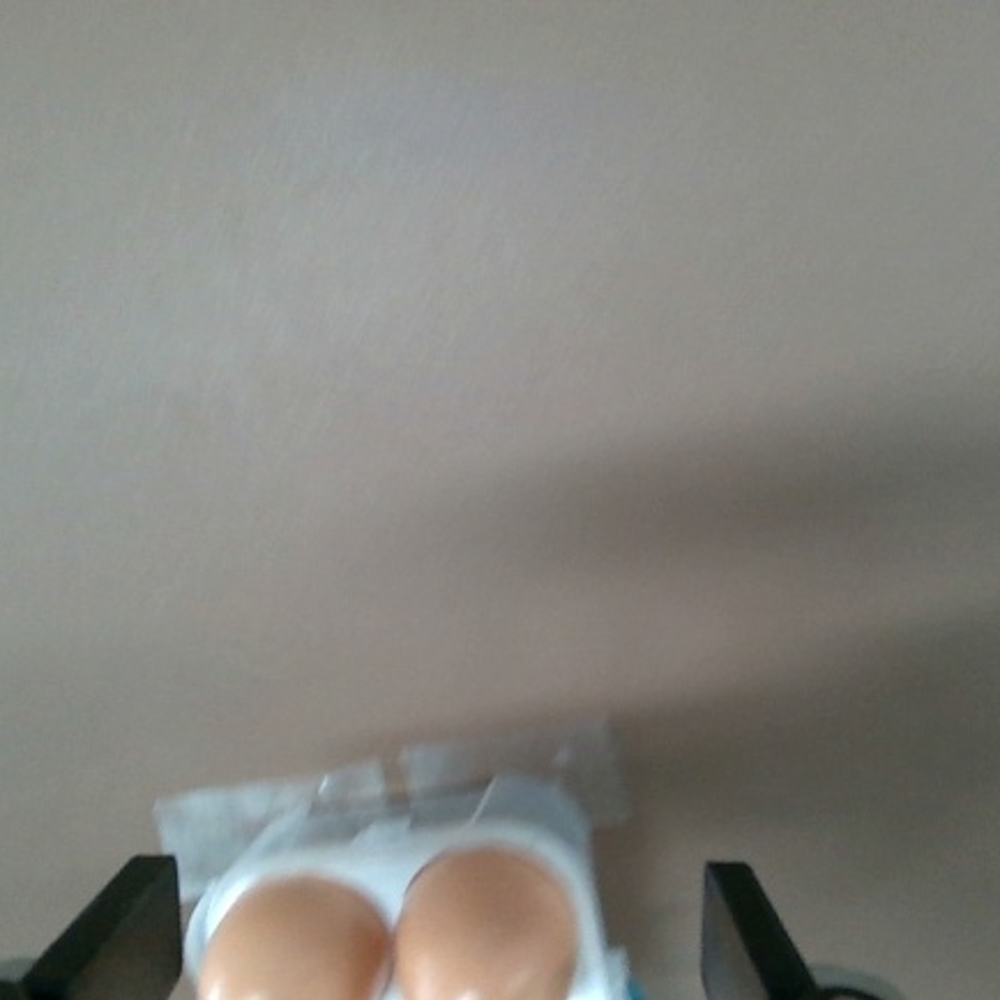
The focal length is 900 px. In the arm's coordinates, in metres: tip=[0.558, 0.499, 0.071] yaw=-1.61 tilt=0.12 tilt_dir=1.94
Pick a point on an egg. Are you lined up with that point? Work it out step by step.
Egg: pixel (489, 927)
Where the gripper would land: (497, 733)
Error right in the picture ~ 0.004 m
Error up in the picture ~ -0.023 m
Picture right, in the arm's axes = (cos(yaw), sin(yaw)) = (cos(-1.61), sin(-1.61)) = (-0.039, -0.999)
Picture up, in the arm's axes = (-sin(yaw), cos(yaw)) = (0.999, -0.039)
Move = error right * picture right + error up * picture up = 0.004 * (-0.039, -0.999) + (-0.023) * (0.999, -0.039) = (-0.023, -0.003) m
Target = tip + move = (0.558, 0.499) + (-0.023, -0.003) = (0.535, 0.496) m
Length of the move = sqrt((-0.023)**2 + (-0.003)**2) = 0.023 m
Lined up (within 0.02 m)? 0.023 >= 0.02, so no
